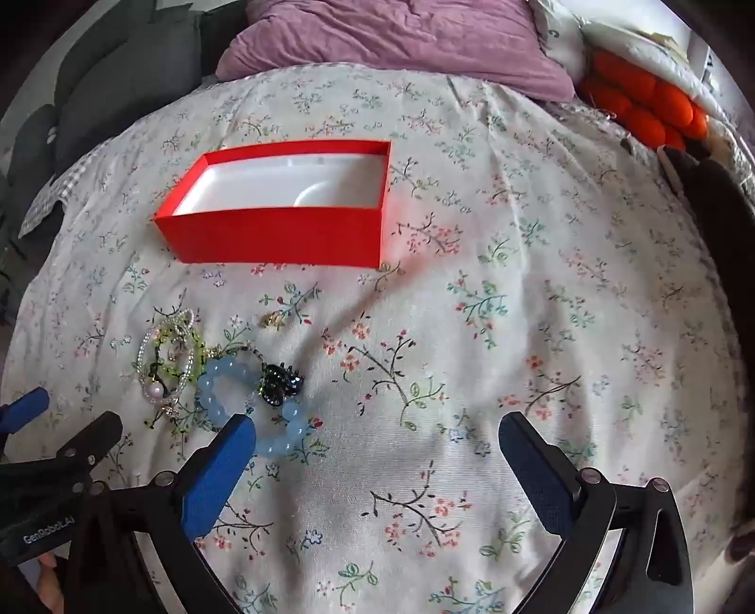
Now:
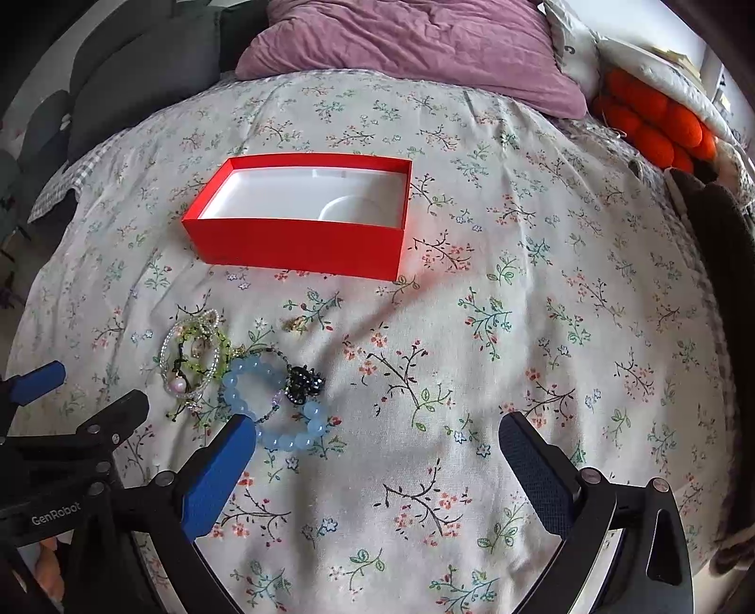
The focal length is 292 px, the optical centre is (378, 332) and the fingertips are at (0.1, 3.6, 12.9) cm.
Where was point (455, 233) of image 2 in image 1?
[442, 215]
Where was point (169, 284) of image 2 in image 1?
[146, 286]
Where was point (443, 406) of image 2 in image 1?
[435, 402]
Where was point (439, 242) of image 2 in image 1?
[425, 225]
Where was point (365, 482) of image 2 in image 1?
[350, 489]
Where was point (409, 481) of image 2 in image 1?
[399, 487]
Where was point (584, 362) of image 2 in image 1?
[589, 346]
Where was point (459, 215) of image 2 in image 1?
[446, 197]
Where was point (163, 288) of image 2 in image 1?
[140, 291]
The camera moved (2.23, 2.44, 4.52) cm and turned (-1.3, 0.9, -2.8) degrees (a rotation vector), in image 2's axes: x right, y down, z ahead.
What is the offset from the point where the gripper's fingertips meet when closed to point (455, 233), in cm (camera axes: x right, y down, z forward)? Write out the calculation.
In image 1: (442, 215)
Lens distortion: too large to triangulate
Depth by eye ≈ 25.4 cm
Right of the camera ≈ 7.1 cm
Down from the camera ≈ -9.2 cm
Offset = (right, down, depth) - fingertips = (7.1, -9.2, 25.4) - (0.1, 3.6, 12.9) = (7.0, -12.8, 12.5) cm
Between the fingers? no
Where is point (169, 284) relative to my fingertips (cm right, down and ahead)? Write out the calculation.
In image 1: (146, 286)
Lens distortion: too large to triangulate
Depth by eye ≈ 21.7 cm
Right of the camera ≈ -19.4 cm
Down from the camera ≈ -4.5 cm
Offset = (right, down, depth) - fingertips = (-19.4, -4.5, 21.7) - (0.1, 3.6, 12.9) = (-19.5, -8.1, 8.8) cm
Between the fingers? no
